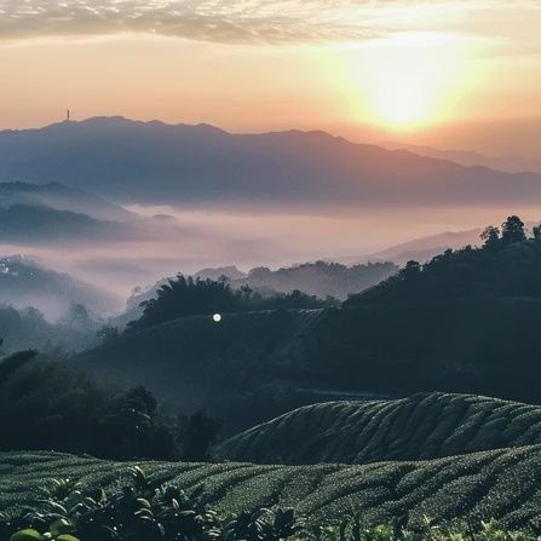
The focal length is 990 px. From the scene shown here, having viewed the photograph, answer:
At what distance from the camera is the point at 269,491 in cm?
2360

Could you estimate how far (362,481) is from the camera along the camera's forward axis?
2325 centimetres

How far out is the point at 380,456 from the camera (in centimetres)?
5402

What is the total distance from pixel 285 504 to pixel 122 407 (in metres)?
32.3

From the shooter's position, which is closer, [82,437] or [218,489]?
[218,489]

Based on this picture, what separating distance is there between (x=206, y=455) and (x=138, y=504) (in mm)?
48432

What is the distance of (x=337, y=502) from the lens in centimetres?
2176

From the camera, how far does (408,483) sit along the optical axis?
74.5 ft

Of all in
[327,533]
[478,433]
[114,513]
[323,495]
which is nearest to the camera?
[114,513]

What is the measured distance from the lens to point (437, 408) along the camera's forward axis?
191 ft

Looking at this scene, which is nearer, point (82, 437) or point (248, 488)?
point (248, 488)

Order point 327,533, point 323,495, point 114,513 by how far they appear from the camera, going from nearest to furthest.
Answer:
point 114,513 < point 327,533 < point 323,495

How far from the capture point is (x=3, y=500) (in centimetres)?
2336

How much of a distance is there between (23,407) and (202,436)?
10447 mm

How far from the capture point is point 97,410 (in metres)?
54.3

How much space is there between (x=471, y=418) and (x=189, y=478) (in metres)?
31.4

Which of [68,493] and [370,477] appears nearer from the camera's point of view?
[68,493]

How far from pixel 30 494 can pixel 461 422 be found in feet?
113

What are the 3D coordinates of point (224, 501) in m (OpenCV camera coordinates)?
(-1.02, 5.14, 22.26)

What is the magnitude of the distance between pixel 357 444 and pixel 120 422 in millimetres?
15930

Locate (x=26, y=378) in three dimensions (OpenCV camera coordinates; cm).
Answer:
(-1367, 602, 5560)

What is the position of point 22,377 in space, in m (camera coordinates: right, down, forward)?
(-13.89, 5.96, 55.66)

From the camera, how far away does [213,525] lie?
978 cm
